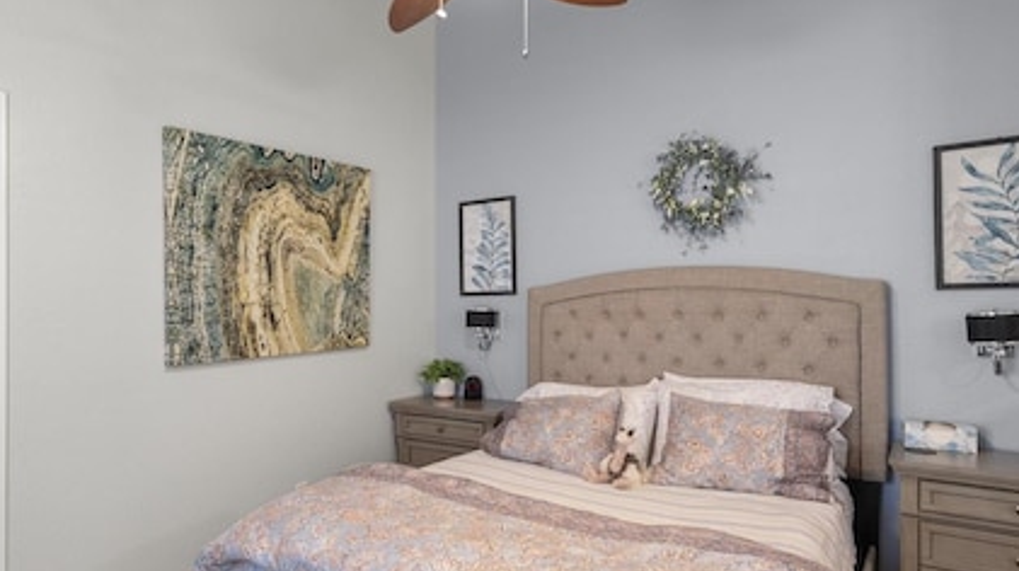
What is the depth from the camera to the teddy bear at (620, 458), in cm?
281.2
